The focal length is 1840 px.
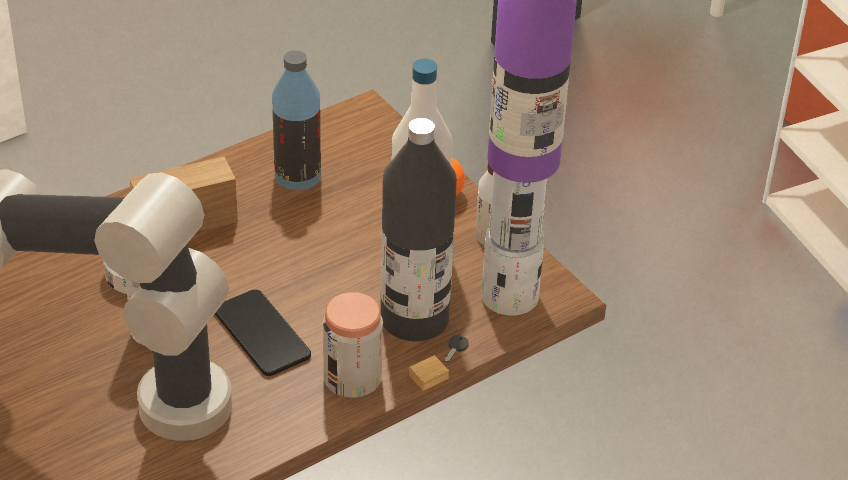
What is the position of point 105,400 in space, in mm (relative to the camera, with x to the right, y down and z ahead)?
(-384, 194, 2223)

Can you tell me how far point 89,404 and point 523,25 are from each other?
2.285 ft

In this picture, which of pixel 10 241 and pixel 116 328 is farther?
pixel 116 328

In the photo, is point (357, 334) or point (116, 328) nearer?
point (357, 334)

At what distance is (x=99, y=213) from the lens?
2.034 m

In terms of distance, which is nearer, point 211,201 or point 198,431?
point 198,431

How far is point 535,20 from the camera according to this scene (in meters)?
2.030

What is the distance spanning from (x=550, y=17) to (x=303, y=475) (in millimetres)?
1195

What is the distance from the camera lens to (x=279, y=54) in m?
3.829

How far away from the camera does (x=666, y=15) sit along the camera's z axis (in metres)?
3.972

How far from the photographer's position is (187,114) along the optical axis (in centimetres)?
367.3

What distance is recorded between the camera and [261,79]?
3.765 metres

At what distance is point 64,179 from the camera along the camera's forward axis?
3516 mm

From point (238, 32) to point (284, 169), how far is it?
143.8cm

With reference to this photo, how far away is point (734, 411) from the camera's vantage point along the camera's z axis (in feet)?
10.244

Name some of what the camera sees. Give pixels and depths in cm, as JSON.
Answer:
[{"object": "block", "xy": [428, 372], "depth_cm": 225.0}, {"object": "jar", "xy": [352, 345], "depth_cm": 217.0}]

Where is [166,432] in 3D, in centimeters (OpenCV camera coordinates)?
(-30.3, 22.7, 216.8)

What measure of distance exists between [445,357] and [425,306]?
7.0 cm
